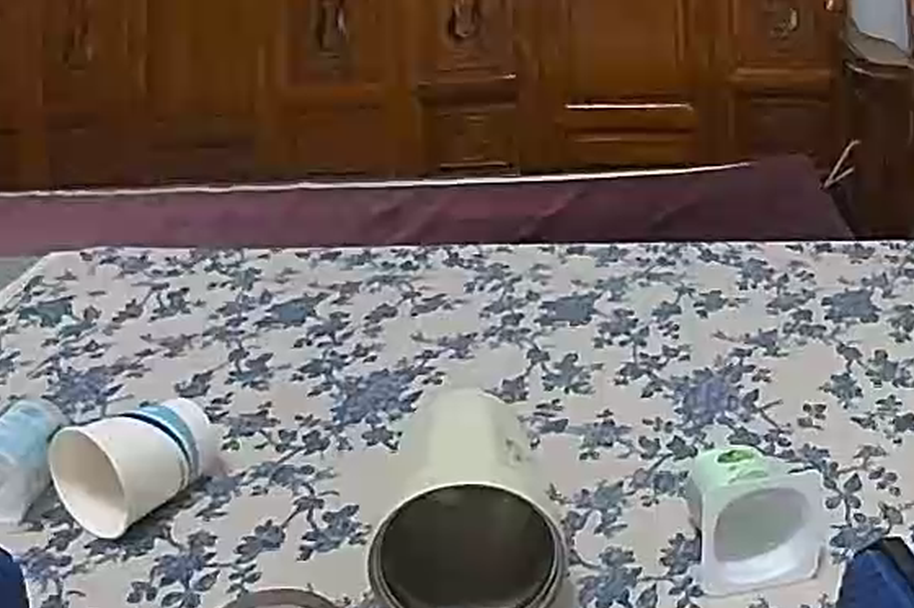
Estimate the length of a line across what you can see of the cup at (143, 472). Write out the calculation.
Physical size ≈ 6.0 cm
Edges: (105, 418), (164, 502)
Size in pixels = √((164 − 105)² + (502 − 418)²) = 103 px
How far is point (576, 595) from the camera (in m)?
0.49
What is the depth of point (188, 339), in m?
0.82
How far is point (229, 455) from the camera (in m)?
0.64
